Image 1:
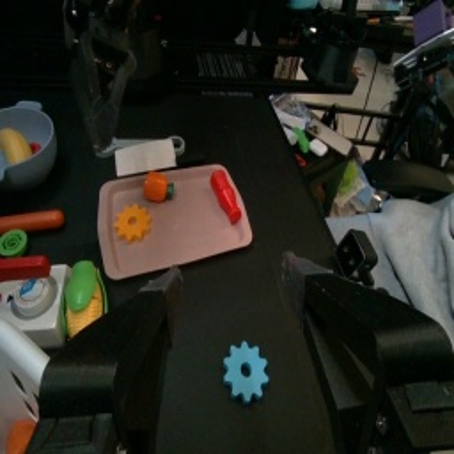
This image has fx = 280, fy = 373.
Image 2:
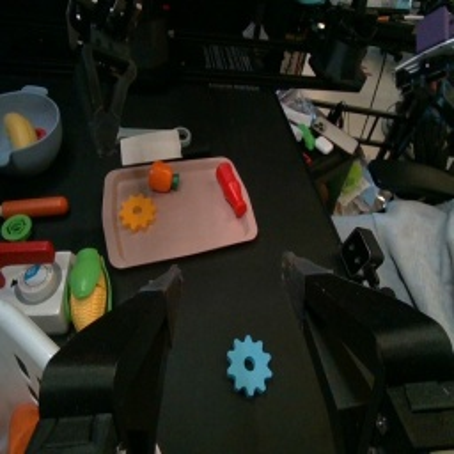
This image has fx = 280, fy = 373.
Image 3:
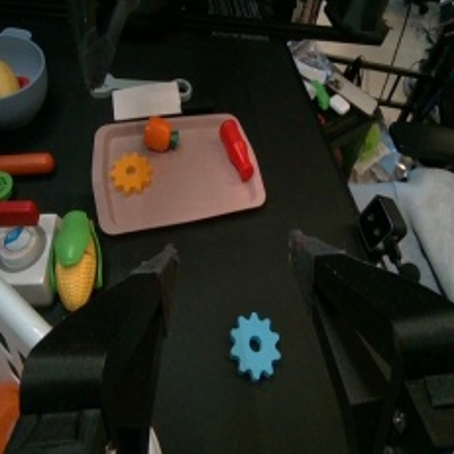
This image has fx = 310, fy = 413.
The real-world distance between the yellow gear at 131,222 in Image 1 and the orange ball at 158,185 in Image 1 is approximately 6.2cm.
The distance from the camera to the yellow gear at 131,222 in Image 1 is 43.7cm.
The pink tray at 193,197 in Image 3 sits 42.3cm from the camera.
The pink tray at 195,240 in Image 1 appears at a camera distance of 43.4cm.
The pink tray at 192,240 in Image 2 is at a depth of 42.1cm.
